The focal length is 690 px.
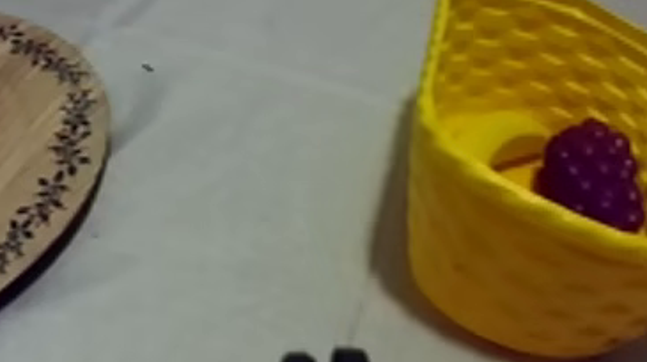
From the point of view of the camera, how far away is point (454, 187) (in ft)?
0.91

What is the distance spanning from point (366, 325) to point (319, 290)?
1.15 inches

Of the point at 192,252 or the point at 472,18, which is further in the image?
the point at 472,18

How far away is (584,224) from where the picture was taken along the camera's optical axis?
252mm

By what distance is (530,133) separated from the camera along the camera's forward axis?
0.45 metres

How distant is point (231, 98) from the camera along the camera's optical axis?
43.8 cm

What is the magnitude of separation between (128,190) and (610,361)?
275mm

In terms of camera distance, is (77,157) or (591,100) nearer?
(77,157)

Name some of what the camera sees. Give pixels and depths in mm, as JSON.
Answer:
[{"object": "basket", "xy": [534, 263], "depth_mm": 276}]

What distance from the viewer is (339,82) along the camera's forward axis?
47.2 cm

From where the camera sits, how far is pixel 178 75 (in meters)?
0.45

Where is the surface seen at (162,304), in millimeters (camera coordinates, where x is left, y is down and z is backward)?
(76, 57, -314)

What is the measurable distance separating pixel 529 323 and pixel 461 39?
19.3cm

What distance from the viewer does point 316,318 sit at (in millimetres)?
325

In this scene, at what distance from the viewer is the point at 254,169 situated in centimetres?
39.3

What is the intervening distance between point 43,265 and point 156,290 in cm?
5.9

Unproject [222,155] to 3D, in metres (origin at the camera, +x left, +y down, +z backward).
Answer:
(0.058, -0.015, -0.397)
